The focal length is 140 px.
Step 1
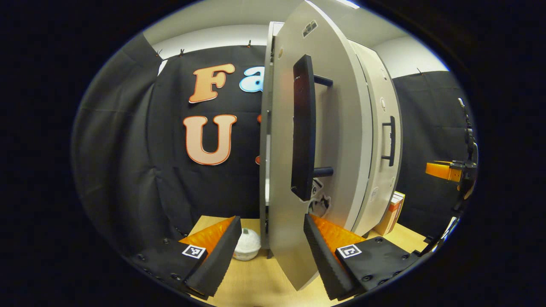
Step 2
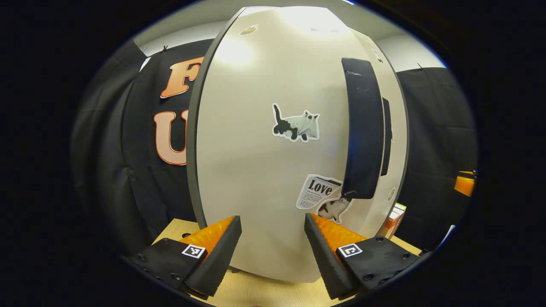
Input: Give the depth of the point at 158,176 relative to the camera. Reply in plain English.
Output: The point at 158,176 is at a depth of 588 millimeters.
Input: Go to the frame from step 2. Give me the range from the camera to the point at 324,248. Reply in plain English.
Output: The camera sees the point at 324,248 at a depth of 73 millimeters.
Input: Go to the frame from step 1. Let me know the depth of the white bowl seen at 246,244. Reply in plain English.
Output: Looking through the camera, the white bowl seen at 246,244 is about 460 millimeters away.
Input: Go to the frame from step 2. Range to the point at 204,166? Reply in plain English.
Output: The point at 204,166 is at a depth of 202 millimeters.
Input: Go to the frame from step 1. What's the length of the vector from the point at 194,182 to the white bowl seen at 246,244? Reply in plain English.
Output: The straight-line distance between the point at 194,182 and the white bowl seen at 246,244 is 534 millimeters.
